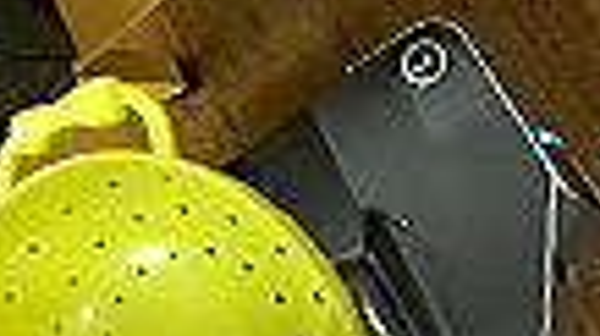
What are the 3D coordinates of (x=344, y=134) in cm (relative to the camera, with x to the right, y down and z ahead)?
(5.9, -4.5, 68.5)

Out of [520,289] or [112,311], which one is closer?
[112,311]

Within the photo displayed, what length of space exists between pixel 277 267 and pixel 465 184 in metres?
0.488

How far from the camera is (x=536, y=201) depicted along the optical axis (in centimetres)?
56.3

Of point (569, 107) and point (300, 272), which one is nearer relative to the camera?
point (300, 272)

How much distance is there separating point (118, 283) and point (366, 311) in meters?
0.487

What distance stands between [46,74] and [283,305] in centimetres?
20.5

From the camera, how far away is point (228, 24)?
3.650ft

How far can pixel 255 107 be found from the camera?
110.4 cm

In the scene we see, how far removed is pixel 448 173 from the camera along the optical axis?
2.013 ft

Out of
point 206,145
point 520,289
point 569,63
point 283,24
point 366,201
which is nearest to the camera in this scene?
point 520,289

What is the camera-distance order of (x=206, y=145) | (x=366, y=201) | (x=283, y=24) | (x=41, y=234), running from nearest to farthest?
1. (x=41, y=234)
2. (x=366, y=201)
3. (x=283, y=24)
4. (x=206, y=145)

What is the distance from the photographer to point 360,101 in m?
0.669

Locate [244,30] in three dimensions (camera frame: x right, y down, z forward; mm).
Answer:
(-122, -305, 1092)

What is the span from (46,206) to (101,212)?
1.7 cm

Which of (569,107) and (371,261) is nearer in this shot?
(371,261)

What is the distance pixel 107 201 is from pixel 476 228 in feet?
1.715

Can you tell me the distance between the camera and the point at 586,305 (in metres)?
0.836

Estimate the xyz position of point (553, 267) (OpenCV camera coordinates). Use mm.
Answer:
(279, 110, 565)

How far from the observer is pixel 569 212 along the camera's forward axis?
555 millimetres

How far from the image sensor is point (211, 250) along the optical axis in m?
0.165

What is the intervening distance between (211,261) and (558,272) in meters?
0.544

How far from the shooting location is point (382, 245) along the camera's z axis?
652 millimetres
